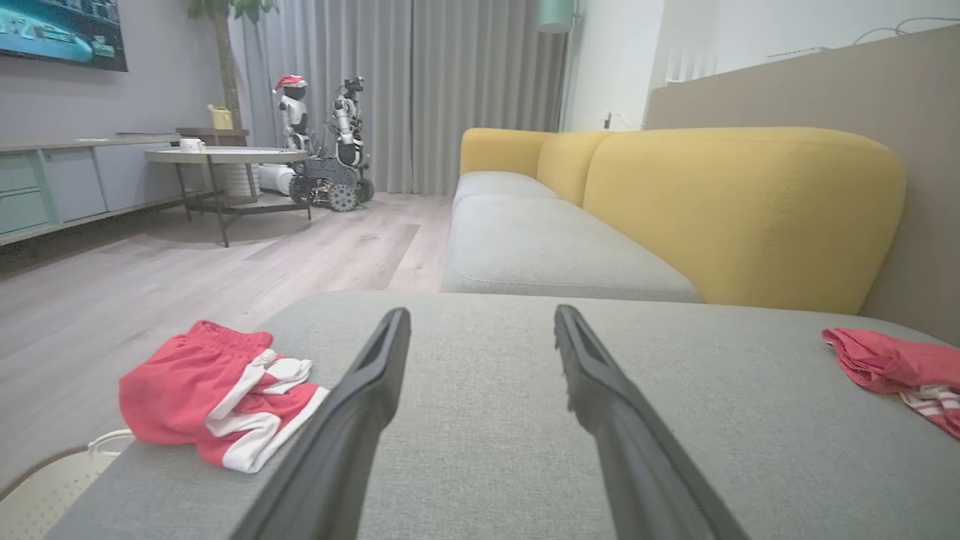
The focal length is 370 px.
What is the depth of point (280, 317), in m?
0.50
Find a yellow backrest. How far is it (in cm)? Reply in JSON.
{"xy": [761, 205], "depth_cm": 70.6}
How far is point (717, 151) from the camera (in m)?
0.86
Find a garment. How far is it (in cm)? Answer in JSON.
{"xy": [218, 396], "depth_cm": 27.8}
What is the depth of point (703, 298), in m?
0.85
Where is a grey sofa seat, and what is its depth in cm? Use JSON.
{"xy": [828, 466], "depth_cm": 29.1}
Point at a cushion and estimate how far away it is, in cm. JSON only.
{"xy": [531, 246], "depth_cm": 88.9}
